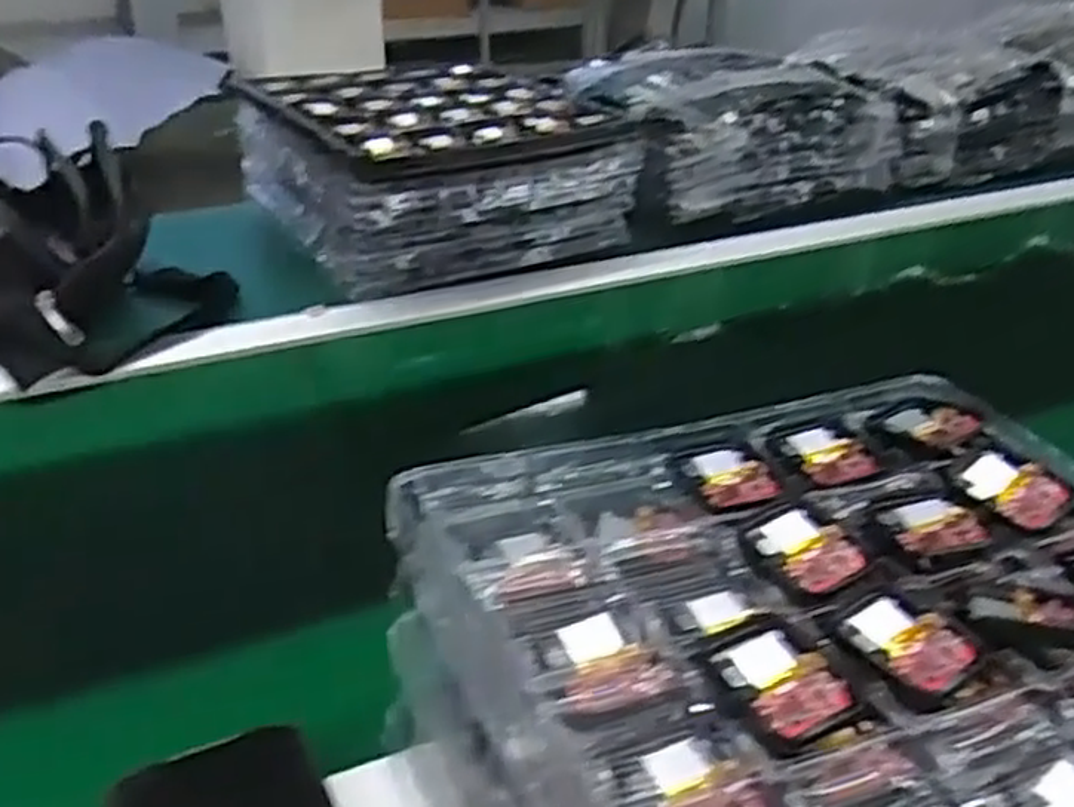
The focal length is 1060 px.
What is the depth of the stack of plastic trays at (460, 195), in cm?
95.7
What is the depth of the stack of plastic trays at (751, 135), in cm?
108.6
